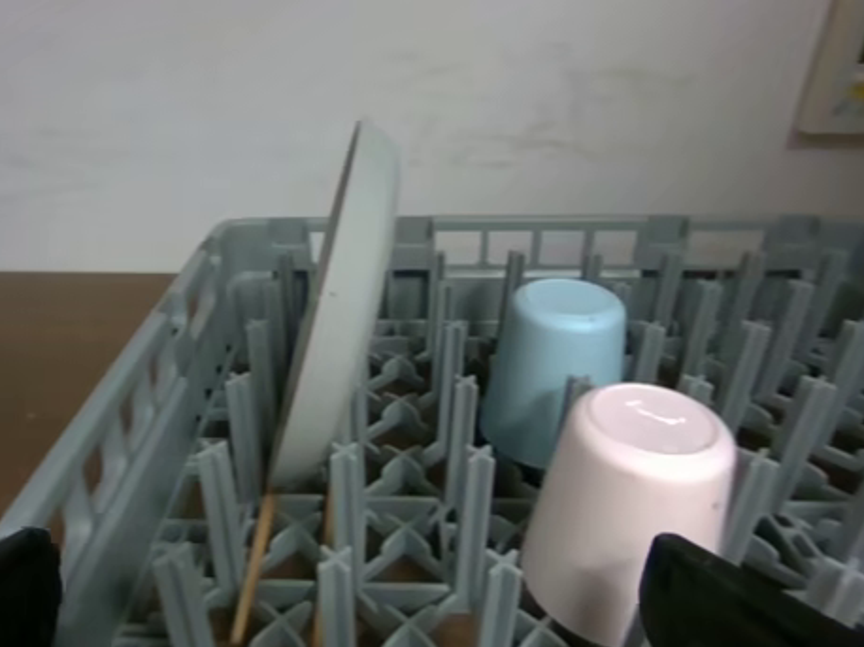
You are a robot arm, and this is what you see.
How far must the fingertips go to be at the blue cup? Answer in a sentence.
The blue cup lies roughly 9.1 in from the fingertips.
